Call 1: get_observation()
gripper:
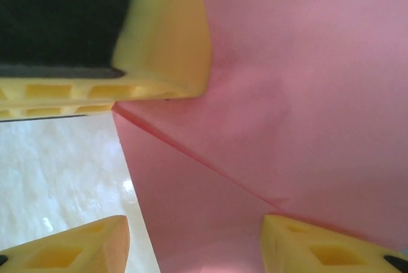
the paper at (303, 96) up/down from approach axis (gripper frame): up: 0.044 m
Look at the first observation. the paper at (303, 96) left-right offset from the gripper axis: right: 0.034 m
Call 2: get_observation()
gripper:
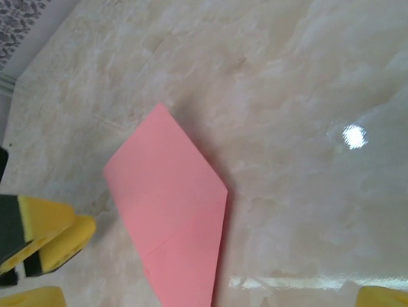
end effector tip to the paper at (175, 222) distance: 0.143 m
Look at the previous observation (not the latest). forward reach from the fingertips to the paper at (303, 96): 0.011 m
